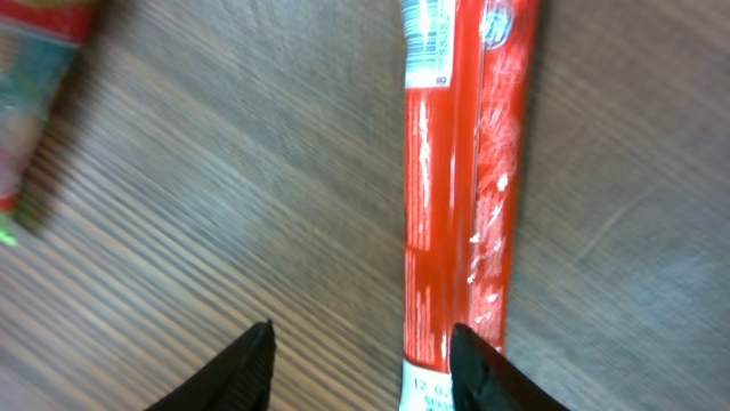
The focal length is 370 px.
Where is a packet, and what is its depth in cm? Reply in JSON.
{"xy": [470, 35], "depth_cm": 8.5}
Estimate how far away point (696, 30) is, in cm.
8.2
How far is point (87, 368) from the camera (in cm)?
17.6
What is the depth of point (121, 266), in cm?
15.0
